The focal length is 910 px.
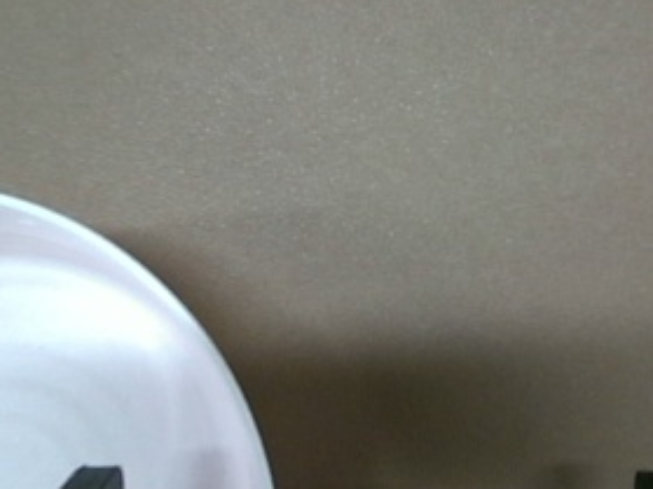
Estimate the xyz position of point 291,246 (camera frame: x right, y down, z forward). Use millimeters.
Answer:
(-7, 0, 191)

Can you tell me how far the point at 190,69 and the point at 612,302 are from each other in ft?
0.332

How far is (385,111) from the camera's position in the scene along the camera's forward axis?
19.0 centimetres

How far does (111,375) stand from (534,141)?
0.324ft

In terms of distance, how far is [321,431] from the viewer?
7.50 inches

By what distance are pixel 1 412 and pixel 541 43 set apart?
0.134 metres

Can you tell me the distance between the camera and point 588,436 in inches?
7.36

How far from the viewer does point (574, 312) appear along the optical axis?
7.36 inches

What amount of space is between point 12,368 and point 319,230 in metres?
0.067

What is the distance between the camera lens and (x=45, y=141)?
195 mm

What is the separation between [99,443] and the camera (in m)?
0.192

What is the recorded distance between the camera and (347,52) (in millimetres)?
190

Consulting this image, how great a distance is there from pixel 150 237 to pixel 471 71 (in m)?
0.075

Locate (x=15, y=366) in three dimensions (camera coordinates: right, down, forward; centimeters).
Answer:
(-6.1, 2.4, 19.3)

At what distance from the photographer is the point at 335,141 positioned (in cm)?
19.0

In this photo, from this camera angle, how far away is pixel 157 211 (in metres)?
0.193

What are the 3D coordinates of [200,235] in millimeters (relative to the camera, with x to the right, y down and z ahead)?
(-25, -2, 192)

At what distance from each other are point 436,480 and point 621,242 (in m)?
0.062
